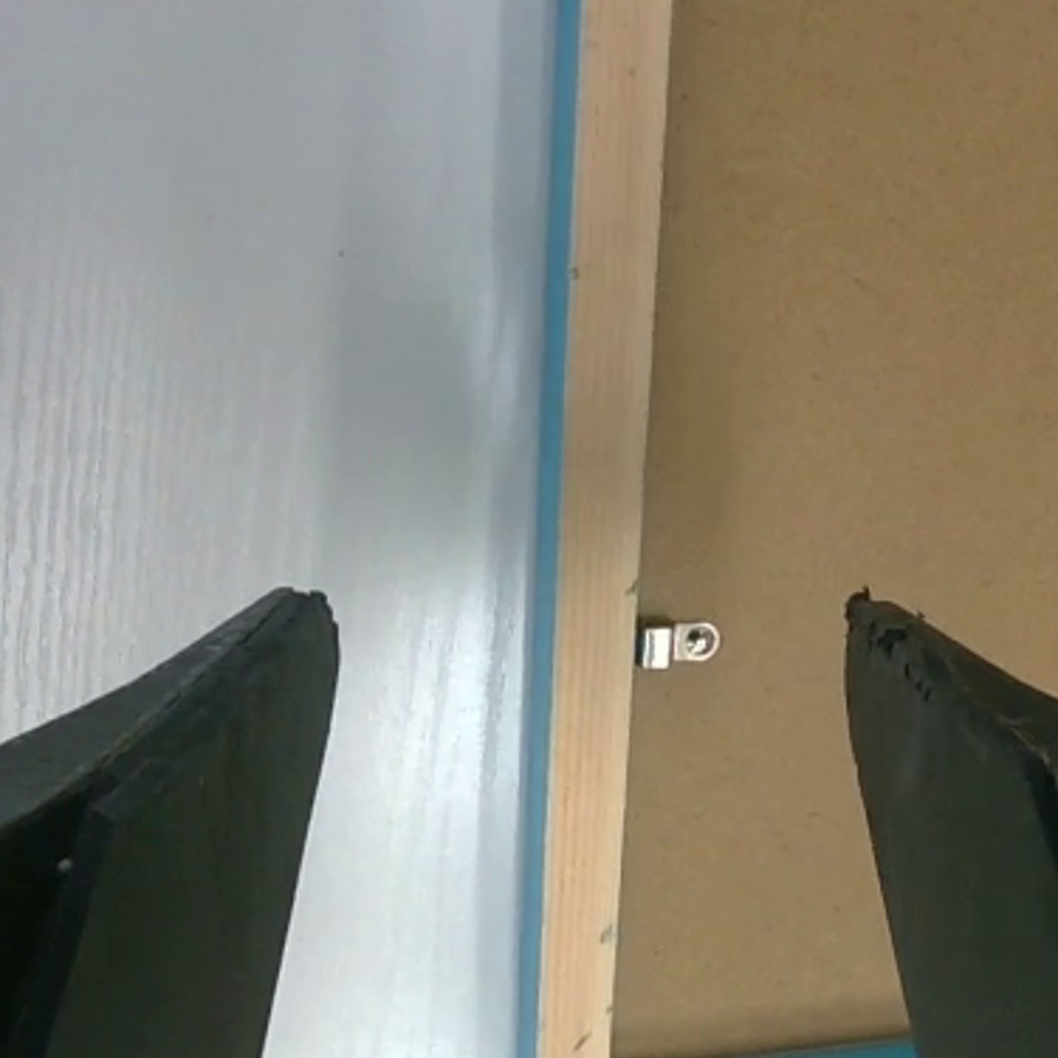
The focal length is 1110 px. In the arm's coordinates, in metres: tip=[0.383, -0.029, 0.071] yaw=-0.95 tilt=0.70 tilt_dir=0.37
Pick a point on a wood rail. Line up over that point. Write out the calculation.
Wood rail: at (605, 371)
Spot straight below the gripper: (527, 529)
Gap right in the image ~ 0.014 m
Gap up in the image ~ 0.028 m
Image right, in the arm's axes = (cos(yaw), sin(yaw)) = (cos(-0.95), sin(-0.95)) = (0.582, -0.813)
Image up, in the arm's axes = (-sin(yaw), cos(yaw)) = (0.813, 0.582)
Move = gap right * image right + gap up * image up = 0.014 * (0.582, -0.813) + 0.028 * (0.813, 0.582) = (0.031, 0.005) m
New position = tip + move = (0.383, -0.029) + (0.031, 0.005) = (0.414, -0.024) m
Length of the move = sqrt(0.031**2 + 0.005**2) = 0.031 m
Lined up already (within 0.02 m)? 0.031 >= 0.02, so no
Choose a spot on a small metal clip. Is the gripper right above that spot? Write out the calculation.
Small metal clip: at (684, 641)
Spot straight below the gripper: (527, 529)
Gap right in the image ~ 0.031 m
Gap up in the image ~ -0.024 m
Image right, in the arm's axes = (cos(yaw), sin(yaw)) = (cos(-0.95), sin(-0.95)) = (0.582, -0.813)
Image up, in the arm's axes = (-sin(yaw), cos(yaw)) = (0.813, 0.582)
Move = gap right * image right + gap up * image up = 0.031 * (0.582, -0.813) + (-0.024) * (0.813, 0.582) = (-0.001, -0.039) m
New position = tip + move = (0.383, -0.029) + (-0.001, -0.039) = (0.382, -0.068) m
Length of the move = sqrt((-0.001)**2 + (-0.039)**2) = 0.039 m
Lined up (within 0.02 m)? 0.039 >= 0.02, so no
